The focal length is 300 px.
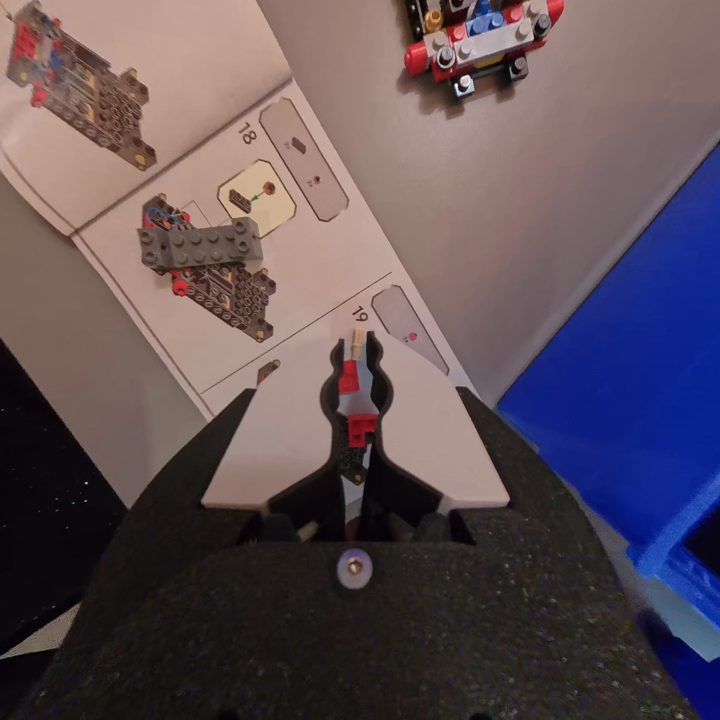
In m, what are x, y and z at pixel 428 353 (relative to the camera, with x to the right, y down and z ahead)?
(0.035, -0.004, 0.156)

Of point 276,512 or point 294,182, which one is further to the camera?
point 294,182

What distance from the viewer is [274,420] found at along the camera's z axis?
8.3cm

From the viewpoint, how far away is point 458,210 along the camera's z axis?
0.146 metres

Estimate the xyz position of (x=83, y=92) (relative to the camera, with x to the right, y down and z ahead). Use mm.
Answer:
(-114, -110, 125)

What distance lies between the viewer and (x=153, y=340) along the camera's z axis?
0.497 ft

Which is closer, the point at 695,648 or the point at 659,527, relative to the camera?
the point at 659,527

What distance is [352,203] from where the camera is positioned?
0.143 metres

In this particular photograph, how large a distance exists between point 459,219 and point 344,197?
5.6 centimetres

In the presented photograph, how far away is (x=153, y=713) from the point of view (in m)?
0.037

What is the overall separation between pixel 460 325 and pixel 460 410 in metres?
0.079

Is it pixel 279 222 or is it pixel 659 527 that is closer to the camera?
pixel 659 527

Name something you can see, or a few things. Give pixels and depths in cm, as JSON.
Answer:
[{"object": "blue parts bin", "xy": [623, 389], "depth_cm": 9.4}, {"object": "loose grey brick", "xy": [202, 247], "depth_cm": 14.2}, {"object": "open instruction booklet", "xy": [187, 163], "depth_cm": 13.8}, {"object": "small tan pin", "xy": [357, 342], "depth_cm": 15.2}, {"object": "black mat", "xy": [39, 448], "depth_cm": 18.8}]

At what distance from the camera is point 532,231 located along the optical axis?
0.485ft

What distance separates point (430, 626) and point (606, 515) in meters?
0.059

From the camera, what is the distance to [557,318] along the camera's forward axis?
0.155 meters

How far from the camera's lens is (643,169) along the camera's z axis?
14.4 centimetres
